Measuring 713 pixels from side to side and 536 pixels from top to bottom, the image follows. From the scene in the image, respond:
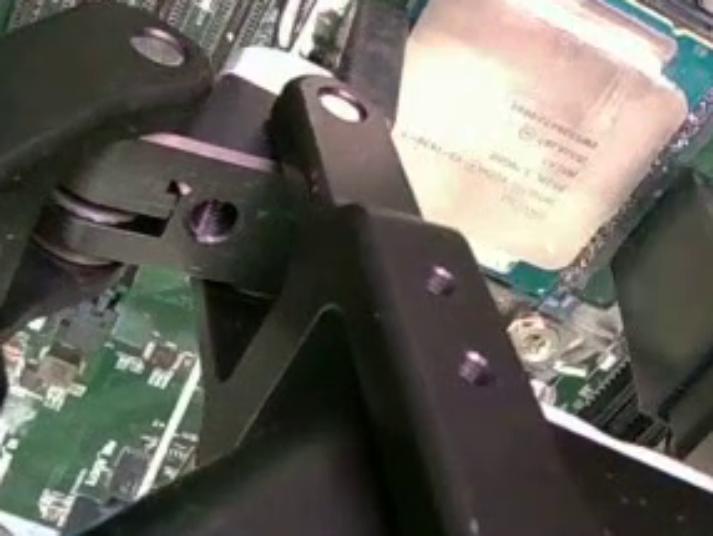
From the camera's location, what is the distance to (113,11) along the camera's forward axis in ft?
0.355

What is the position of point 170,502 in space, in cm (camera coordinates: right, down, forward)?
(-1.2, 1.5, 6.6)

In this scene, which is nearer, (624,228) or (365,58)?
(365,58)

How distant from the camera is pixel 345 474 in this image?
7.3 centimetres

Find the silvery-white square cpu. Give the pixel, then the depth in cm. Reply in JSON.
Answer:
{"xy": [547, 133], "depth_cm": 14.5}

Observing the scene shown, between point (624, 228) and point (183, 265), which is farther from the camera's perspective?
point (624, 228)

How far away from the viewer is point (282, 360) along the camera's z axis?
0.320 ft

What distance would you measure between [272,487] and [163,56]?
54 mm

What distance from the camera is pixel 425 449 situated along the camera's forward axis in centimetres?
7.0

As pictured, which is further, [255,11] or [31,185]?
[255,11]

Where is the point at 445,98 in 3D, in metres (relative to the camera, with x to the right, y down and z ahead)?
(0.013, -0.025, 0.143)

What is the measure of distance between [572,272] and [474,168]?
2.8 cm

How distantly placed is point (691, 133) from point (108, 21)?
0.088 metres

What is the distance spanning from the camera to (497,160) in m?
0.149

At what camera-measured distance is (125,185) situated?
0.101 metres

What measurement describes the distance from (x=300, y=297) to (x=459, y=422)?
2.9 centimetres

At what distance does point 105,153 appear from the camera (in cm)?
9.8

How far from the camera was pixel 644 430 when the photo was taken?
0.191m
